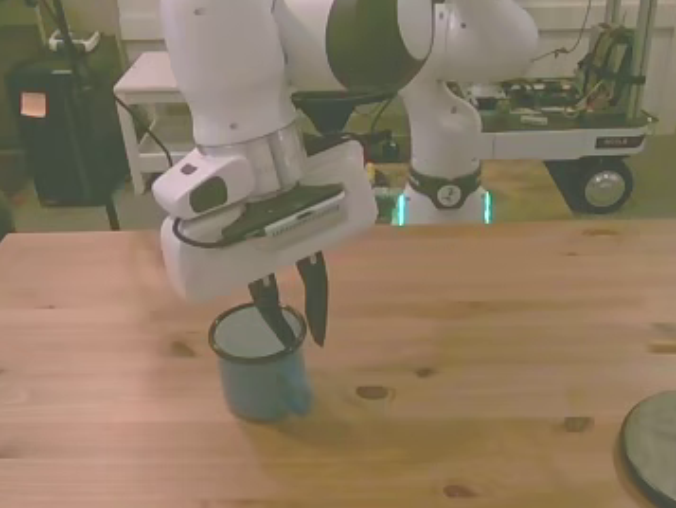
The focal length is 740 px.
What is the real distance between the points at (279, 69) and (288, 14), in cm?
5.1
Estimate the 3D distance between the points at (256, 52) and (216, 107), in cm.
5.2
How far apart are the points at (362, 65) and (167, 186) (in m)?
0.182
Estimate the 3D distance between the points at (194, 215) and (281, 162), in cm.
8.2
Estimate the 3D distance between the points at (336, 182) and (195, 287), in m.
0.156
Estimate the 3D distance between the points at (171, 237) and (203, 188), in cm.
5.1
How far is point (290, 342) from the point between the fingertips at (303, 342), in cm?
2.5
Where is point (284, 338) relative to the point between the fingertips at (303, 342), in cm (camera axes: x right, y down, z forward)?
-1.6, -0.6, -2.7
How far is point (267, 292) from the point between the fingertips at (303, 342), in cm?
7.7
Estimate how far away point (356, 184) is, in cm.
67.4
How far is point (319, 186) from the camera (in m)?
0.657
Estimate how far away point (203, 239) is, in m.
0.614
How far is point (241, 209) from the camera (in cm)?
61.6
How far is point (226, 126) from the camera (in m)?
0.579
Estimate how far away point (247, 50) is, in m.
0.555
